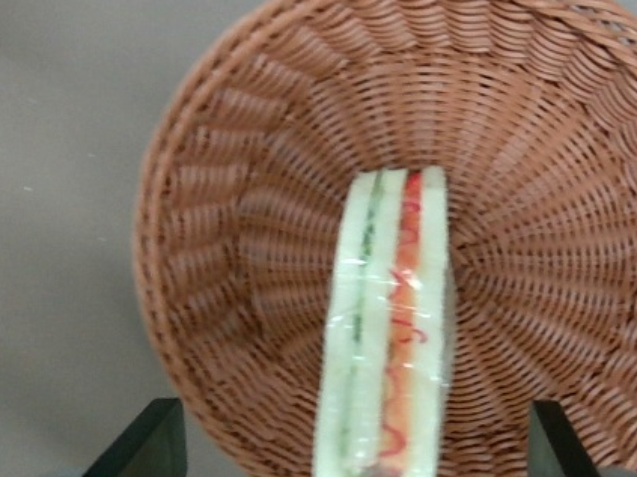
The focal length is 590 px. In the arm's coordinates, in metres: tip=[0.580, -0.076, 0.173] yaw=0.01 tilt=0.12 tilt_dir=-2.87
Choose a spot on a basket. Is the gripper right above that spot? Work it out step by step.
Basket: pixel (597, 80)
Spot straight below the gripper: (400, 301)
Error right in the image ≈ 0.088 m
Error up in the image ≈ 0.093 m
Image right, in the arm's axes = (cos(yaw), sin(yaw)) = (cos(0.01), sin(0.01)) = (1.000, 0.010)
Image up, in the arm's axes = (-sin(yaw), cos(yaw)) = (-0.010, 1.000)
Move = error right * image right + error up * image up = 0.088 * (1.000, 0.010) + 0.093 * (-0.010, 1.000) = (0.087, 0.094) m
Goal = tip + move = (0.580, -0.076) + (0.087, 0.094) = (0.667, 0.018) m
Distance to move = sqrt(0.087^2 + 0.094^2) = 0.128 m
Lined up (within 0.02 m)? 0.128 >= 0.02, so no
